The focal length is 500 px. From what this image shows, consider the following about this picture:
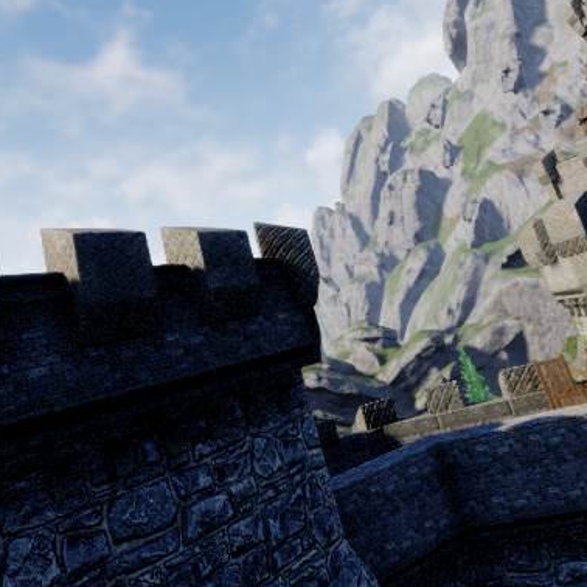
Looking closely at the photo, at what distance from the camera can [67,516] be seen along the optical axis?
774 centimetres

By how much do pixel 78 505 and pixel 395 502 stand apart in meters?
9.97

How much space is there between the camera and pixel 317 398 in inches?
2952

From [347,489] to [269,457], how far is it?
15.2 ft

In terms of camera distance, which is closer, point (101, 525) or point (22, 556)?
point (22, 556)

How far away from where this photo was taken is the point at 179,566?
348 inches

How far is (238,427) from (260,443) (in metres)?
0.64

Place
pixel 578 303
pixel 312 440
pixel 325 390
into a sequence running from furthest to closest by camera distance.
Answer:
pixel 325 390 → pixel 578 303 → pixel 312 440

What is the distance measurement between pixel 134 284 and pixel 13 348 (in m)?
2.04

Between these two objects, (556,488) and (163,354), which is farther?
(556,488)

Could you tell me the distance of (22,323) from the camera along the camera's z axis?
739 cm

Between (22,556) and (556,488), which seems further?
(556,488)

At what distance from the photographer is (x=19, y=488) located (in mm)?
7345

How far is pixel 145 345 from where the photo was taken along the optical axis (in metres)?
8.78

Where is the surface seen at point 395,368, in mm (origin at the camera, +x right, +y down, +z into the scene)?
(14843, 10793, 76792)

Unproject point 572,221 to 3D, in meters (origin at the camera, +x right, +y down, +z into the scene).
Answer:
(10.55, -2.85, 19.40)

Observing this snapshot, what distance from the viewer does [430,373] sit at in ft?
251

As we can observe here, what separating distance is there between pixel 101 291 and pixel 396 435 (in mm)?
15711

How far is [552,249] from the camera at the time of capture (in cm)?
2200

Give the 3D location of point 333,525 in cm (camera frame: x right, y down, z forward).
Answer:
(81, 502, 1160)

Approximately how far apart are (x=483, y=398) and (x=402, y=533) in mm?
46339

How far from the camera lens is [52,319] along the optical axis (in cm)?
772

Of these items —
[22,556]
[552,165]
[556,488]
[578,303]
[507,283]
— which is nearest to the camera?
[22,556]
